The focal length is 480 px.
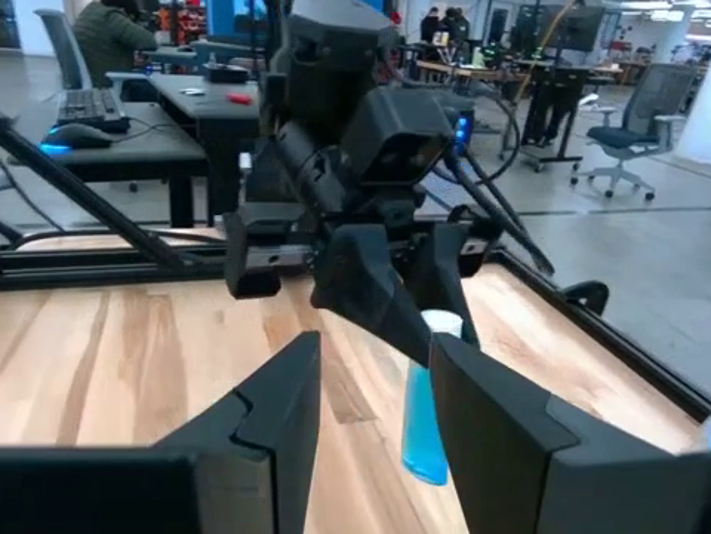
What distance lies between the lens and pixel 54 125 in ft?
3.129

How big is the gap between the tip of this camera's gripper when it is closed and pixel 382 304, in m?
0.142

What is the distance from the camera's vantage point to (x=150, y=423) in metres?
0.420

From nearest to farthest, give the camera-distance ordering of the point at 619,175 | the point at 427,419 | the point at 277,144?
the point at 427,419
the point at 277,144
the point at 619,175

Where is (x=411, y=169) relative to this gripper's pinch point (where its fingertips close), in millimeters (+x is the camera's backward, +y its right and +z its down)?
(-167, 27, -74)

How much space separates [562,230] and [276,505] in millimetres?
3788

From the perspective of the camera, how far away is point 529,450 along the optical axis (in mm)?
62

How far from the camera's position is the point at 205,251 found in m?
0.692

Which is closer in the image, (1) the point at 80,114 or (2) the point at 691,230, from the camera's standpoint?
(1) the point at 80,114

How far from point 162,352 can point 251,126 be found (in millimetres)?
626

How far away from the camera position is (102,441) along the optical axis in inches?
15.55

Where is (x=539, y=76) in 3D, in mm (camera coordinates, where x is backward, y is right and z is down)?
(-4851, 1827, -1893)

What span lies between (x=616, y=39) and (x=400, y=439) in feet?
19.628

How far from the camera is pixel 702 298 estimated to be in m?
2.793

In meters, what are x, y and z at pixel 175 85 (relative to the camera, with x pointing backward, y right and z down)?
(-1.241, -0.476, -0.480)

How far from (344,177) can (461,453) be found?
0.713 feet

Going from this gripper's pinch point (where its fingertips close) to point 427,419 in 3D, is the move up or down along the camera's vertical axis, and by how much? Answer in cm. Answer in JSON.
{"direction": "down", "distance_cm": 5.9}

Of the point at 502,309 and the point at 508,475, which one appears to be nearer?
the point at 508,475

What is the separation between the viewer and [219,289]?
0.637 meters

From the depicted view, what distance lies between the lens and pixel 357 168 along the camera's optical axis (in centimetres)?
27.1

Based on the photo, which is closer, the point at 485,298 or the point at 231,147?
the point at 485,298

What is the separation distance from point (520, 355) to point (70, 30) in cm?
332.7

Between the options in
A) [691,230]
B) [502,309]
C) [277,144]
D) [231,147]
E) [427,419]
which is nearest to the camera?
[427,419]

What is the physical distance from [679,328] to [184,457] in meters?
2.939

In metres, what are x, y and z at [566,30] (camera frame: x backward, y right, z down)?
(-4.668, 2.011, -2.258)

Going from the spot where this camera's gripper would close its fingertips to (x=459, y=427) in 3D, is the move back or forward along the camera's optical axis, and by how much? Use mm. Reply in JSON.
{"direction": "back", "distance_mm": 23}

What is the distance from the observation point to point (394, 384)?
50.6cm
